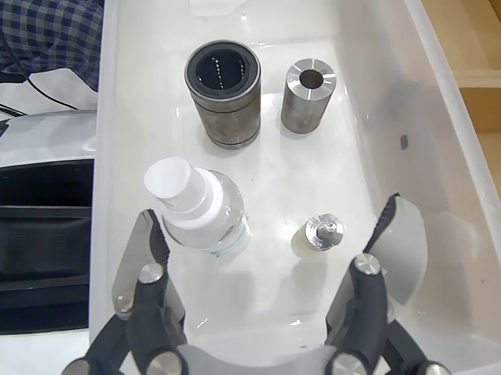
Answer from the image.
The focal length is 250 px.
How far off is the metal cylinder seen at [222, 72] from whoever took this picture?
18.6cm
If you measured the metal cylinder seen at [222, 72] with a tape, what would you get along its longest side?
8.0cm
From this photo, how wide is the metal cylinder seen at [222, 72]?
4.7cm
